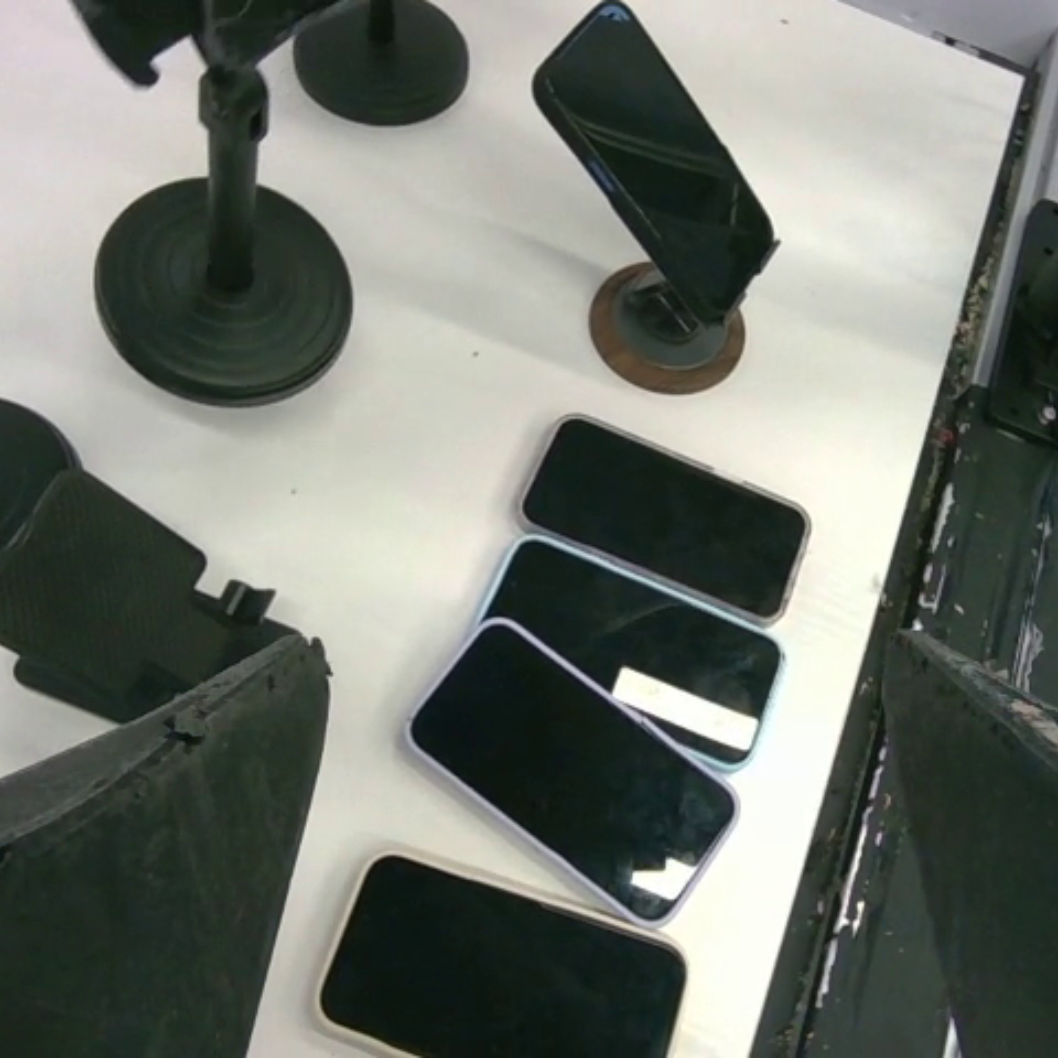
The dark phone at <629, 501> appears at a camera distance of 20.0 inches.
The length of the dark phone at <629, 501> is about 5.7 inches.
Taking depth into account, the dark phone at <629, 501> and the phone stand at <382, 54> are 13.7 inches apart.
